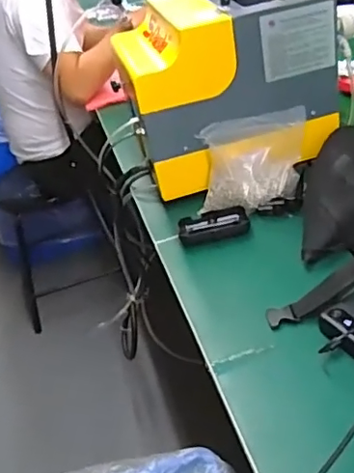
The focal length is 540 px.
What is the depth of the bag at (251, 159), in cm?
86.5
